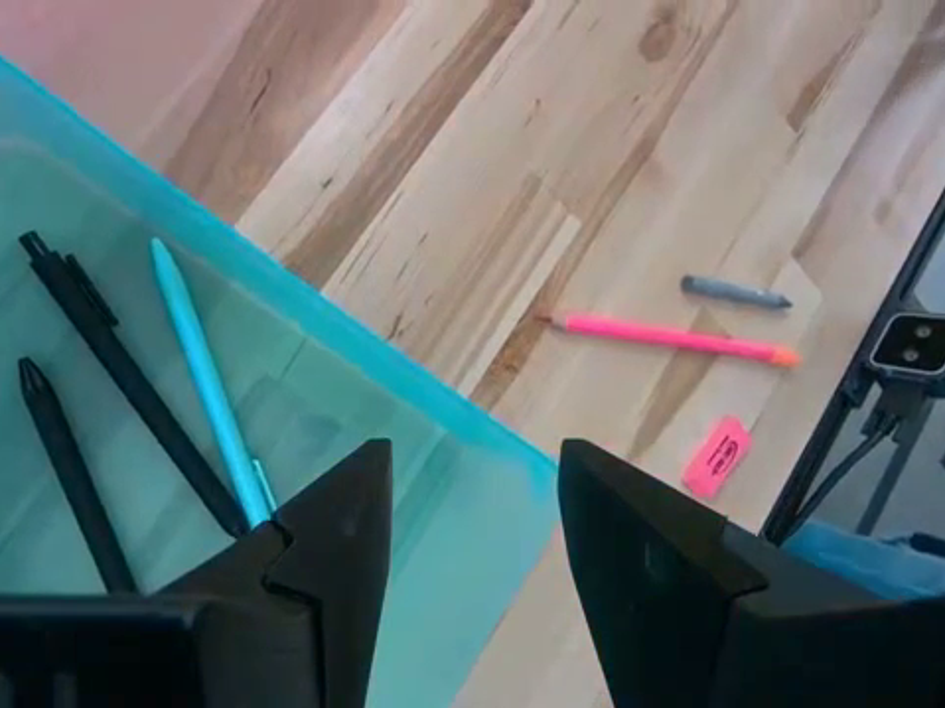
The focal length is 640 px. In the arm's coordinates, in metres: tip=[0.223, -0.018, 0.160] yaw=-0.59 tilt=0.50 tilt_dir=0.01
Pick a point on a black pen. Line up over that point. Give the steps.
Black pen: pixel (58, 269)
Spot straight below the gripper: (280, 378)
Error right in the picture: about -0.080 m
Error up in the picture: about 0.044 m
Picture right, in the arm's axes = (cos(yaw), sin(yaw)) = (cos(-0.59), sin(-0.59)) = (0.831, -0.556)
Picture up, in the arm's axes = (-sin(yaw), cos(yaw)) = (0.556, 0.831)
Move = error right * picture right + error up * picture up = -0.080 * (0.831, -0.556) + 0.044 * (0.556, 0.831) = (-0.042, 0.081) m
New position = tip + move = (0.223, -0.018) + (-0.042, 0.081) = (0.181, 0.063) m
Length of the move = sqrt((-0.042)^2 + 0.081^2) = 0.091 m
Lined up before the move (within 0.02 m)? 0.091 >= 0.02, so no
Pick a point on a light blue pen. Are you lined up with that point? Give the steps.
Light blue pen: pixel (247, 472)
Spot straight below the gripper: (280, 378)
Error right in the picture: about -0.015 m
Error up in the picture: about -0.037 m
Picture right, in the arm's axes = (cos(yaw), sin(yaw)) = (cos(-0.59), sin(-0.59)) = (0.831, -0.556)
Picture up, in the arm's axes = (-sin(yaw), cos(yaw)) = (0.556, 0.831)
Move = error right * picture right + error up * picture up = -0.015 * (0.831, -0.556) + (-0.037) * (0.556, 0.831) = (-0.033, -0.022) m
New position = tip + move = (0.223, -0.018) + (-0.033, -0.022) = (0.190, -0.040) m
Length of the move = sqrt((-0.033)^2 + (-0.022)^2) = 0.040 m
Lined up (within 0.02 m)? 0.040 >= 0.02, so no
